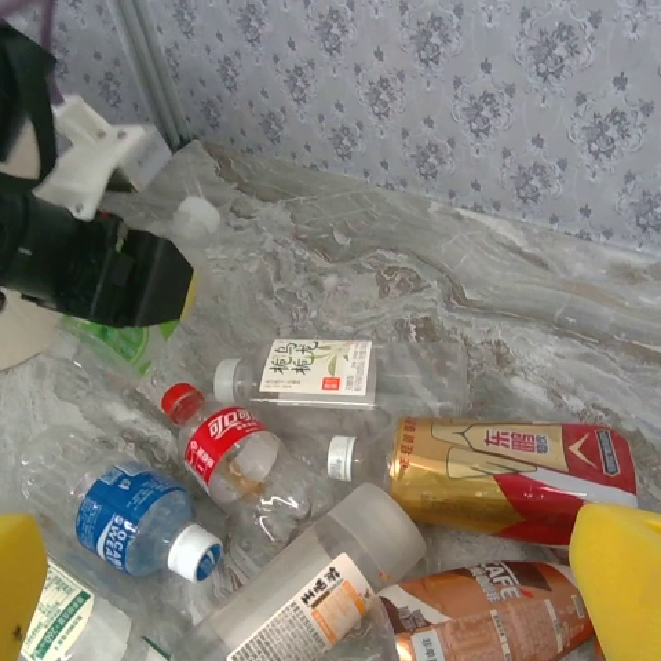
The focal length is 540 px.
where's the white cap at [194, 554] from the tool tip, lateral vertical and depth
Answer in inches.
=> Left 2.6 in / down 7.6 in / forward 6.7 in.
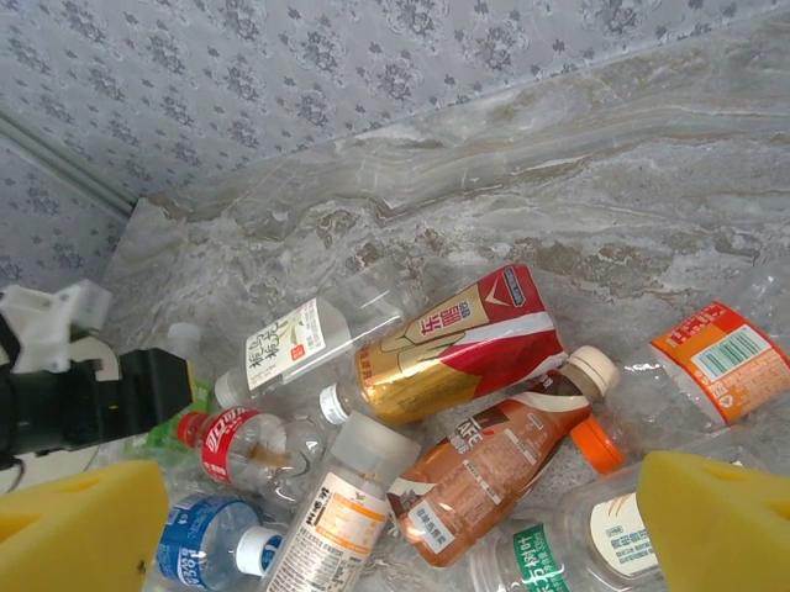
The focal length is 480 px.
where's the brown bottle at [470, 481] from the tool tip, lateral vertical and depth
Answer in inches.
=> Right 1.7 in / down 5.6 in / forward 5.3 in.
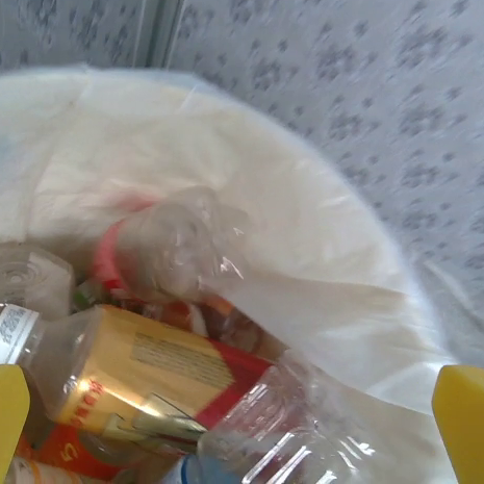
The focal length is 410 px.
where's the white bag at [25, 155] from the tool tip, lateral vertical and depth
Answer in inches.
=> Left 4.1 in / up 0.8 in / forward 5.2 in.
